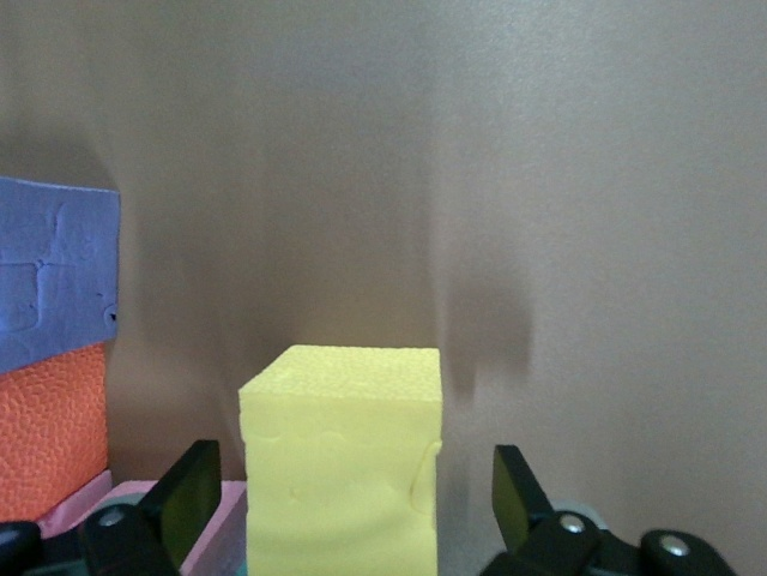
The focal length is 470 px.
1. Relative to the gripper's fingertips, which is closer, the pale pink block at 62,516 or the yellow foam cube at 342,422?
yellow foam cube
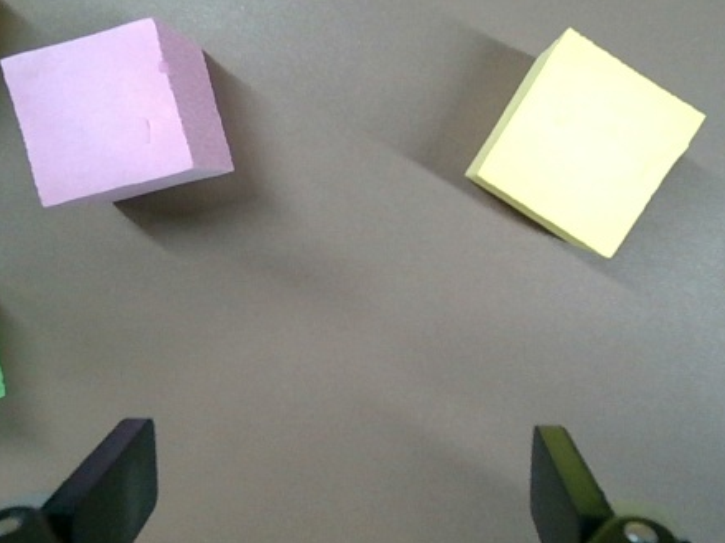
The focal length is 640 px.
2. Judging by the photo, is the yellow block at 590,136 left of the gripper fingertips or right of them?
right
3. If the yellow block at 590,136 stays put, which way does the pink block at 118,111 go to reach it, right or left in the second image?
right
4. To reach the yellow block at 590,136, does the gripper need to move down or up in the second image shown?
up
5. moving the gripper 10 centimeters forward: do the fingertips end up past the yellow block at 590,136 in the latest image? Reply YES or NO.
YES.
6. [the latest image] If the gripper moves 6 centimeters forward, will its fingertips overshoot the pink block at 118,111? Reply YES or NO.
NO.
